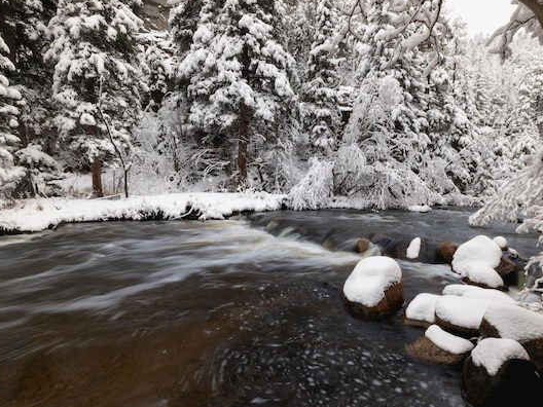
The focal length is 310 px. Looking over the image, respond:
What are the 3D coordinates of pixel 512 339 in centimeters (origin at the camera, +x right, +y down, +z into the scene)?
(200, 113, 256)

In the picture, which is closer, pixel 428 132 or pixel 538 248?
pixel 538 248

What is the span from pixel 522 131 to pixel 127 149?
89.5 ft

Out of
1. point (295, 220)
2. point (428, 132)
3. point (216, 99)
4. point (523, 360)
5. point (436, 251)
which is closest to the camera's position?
point (523, 360)

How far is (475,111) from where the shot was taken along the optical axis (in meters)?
21.2

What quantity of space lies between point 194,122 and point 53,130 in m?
5.95

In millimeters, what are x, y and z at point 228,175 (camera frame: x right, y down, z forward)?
(-2313, -1553, 17269)

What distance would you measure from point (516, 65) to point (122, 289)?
241 ft

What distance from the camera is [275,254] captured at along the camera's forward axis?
24.4ft

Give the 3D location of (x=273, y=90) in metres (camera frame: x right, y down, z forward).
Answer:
(0.09, -5.21, 14.50)

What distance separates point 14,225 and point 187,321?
8349mm

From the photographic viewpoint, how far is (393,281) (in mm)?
4172

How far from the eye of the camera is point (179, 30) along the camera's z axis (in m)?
16.2

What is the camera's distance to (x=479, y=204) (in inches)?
629

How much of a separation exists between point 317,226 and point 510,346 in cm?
705

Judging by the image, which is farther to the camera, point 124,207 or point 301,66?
point 301,66

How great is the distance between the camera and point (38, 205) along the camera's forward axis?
1047cm

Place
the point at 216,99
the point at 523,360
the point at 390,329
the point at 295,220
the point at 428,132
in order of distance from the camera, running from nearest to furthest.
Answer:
the point at 523,360 < the point at 390,329 < the point at 295,220 < the point at 216,99 < the point at 428,132

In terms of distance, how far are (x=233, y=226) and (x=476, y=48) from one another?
57.2 meters

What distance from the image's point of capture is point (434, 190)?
15.8 m

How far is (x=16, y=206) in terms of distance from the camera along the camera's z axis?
10.3 m

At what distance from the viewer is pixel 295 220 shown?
10.6 metres

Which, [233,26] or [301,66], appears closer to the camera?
[233,26]
